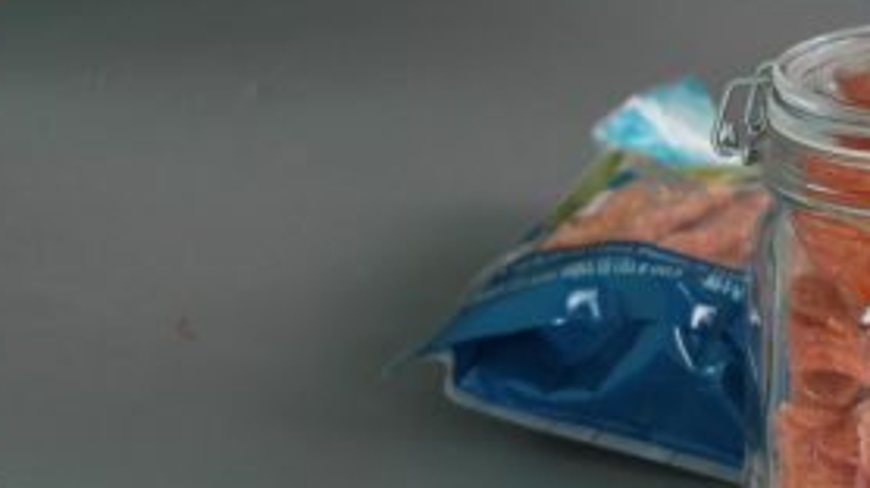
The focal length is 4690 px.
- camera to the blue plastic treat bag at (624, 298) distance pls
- 1.50 m.
